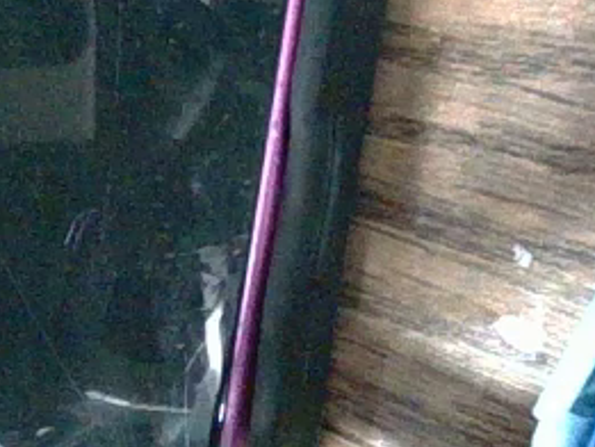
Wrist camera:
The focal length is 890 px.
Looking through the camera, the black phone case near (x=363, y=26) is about 9.3 centimeters away.
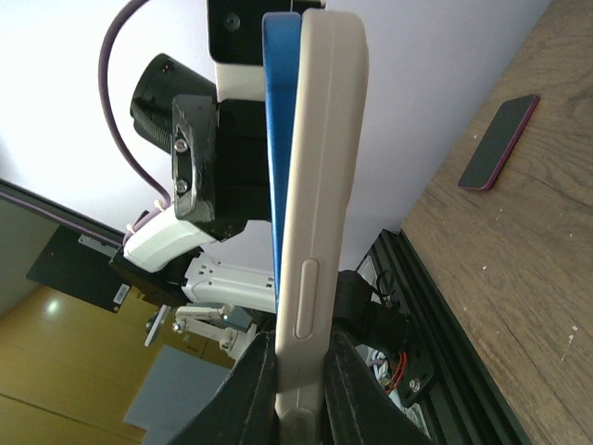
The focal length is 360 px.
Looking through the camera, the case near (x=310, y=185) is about 6.5 centimeters away.
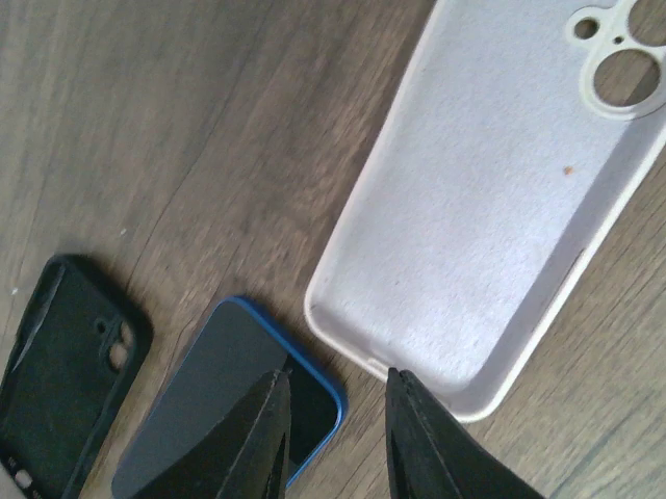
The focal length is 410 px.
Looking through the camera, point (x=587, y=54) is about 11.9 centimeters away.
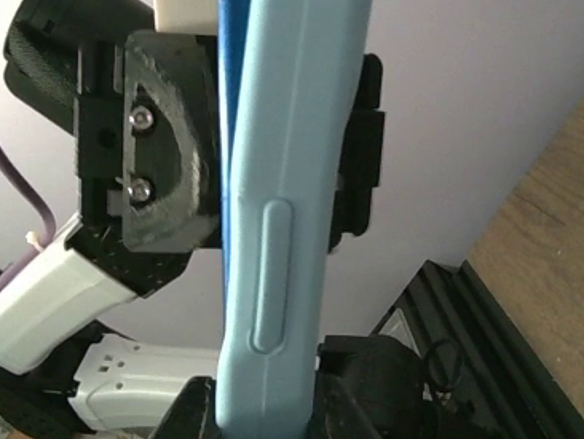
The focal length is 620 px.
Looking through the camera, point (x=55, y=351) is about 48.3 centimeters away.
